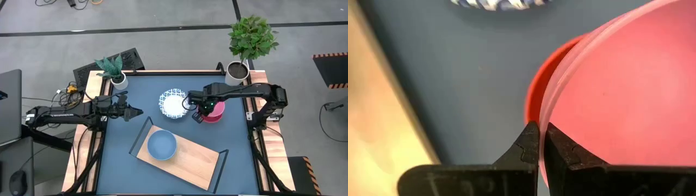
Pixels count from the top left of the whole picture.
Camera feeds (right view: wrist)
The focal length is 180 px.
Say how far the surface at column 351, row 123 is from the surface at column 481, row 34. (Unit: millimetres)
206
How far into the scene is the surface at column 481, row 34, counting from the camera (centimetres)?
22.7
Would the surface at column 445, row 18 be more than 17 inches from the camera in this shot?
No.
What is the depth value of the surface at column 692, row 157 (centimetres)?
13.5
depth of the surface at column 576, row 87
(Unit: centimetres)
11.3
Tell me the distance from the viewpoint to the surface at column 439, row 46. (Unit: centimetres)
23.4
